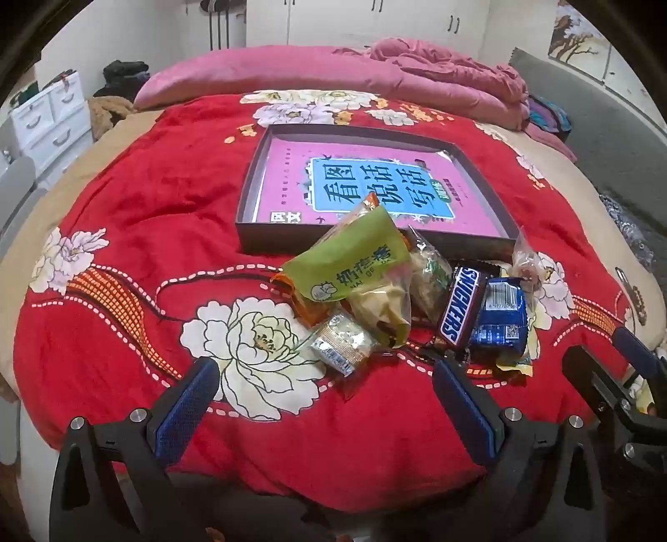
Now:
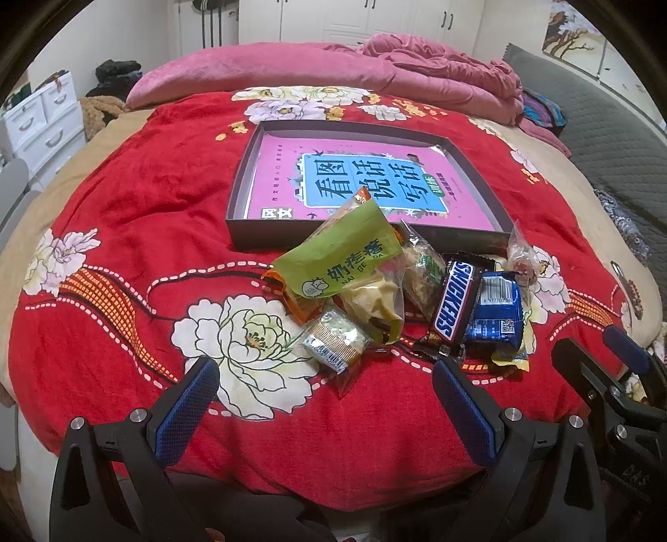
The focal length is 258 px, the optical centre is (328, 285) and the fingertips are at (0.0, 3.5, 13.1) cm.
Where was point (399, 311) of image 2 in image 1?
[406, 316]
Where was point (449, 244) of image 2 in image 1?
[455, 249]
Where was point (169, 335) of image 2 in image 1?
[178, 336]
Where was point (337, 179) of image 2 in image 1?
[345, 184]
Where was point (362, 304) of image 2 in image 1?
[370, 308]
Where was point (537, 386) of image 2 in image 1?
[541, 392]
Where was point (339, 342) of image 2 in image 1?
[347, 345]
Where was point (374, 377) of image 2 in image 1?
[380, 380]
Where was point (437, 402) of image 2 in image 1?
[438, 403]
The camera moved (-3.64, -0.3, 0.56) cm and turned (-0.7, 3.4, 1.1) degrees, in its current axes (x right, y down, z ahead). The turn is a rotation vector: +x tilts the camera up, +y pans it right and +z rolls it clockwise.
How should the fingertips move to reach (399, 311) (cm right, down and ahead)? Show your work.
Same point in image 1: (406, 316)
Lens distortion: small
With the camera's turn undone = (406, 316) rotated by (0.7, -3.4, -1.1) degrees = (390, 311)
Shift in x = 390 − 399 = -9 px, too small to triangulate
Depth by eye ≈ 16.3 cm
Right of the camera = (x − centre x) × depth / focal length = (399 − 328) × 16.3 / 258 = 4.5 cm
Down from the camera = (y − centre y) × depth / focal length = (311 − 285) × 16.3 / 258 = 1.6 cm
From the fingertips = (right, down, depth) − fingertips = (4.5, 1.6, 16.3) − (0.0, 3.5, 13.1) = (4.5, -1.9, 3.2) cm
Between the fingers? no
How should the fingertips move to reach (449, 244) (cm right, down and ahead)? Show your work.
Same point in image 1: (455, 249)
Lens distortion: too large to triangulate
Depth by eye ≈ 23.3 cm
Right of the camera ≈ 11.9 cm
Down from the camera ≈ -4.1 cm
From the fingertips = (right, down, depth) − fingertips = (11.9, -4.1, 23.3) − (0.0, 3.5, 13.1) = (11.9, -7.6, 10.2) cm
Between the fingers? no
